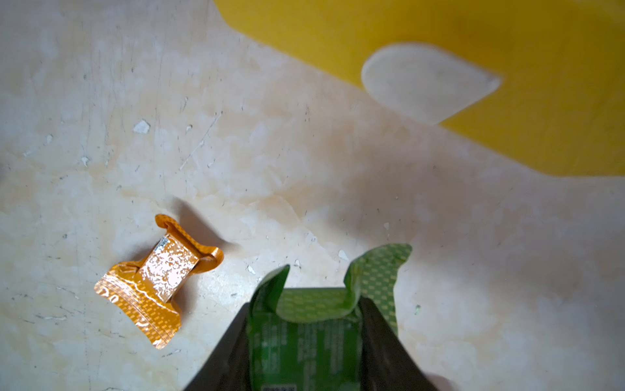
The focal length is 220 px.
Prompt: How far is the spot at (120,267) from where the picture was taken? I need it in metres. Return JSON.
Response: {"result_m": 0.171}

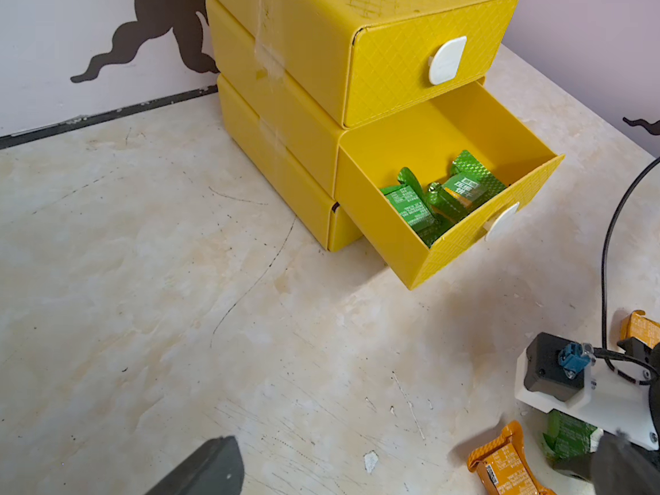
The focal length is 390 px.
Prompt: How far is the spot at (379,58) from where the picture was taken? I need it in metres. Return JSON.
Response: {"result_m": 0.254}

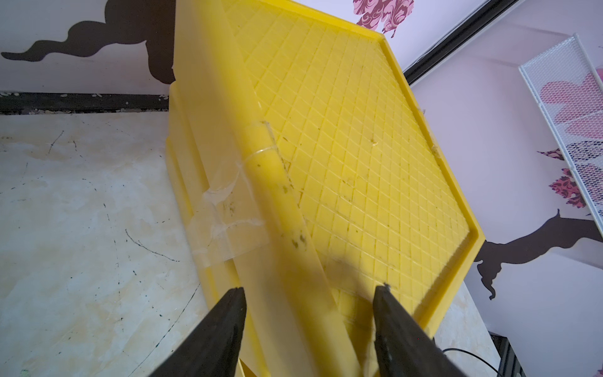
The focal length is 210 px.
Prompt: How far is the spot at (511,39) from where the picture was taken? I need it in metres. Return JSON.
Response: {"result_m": 0.488}

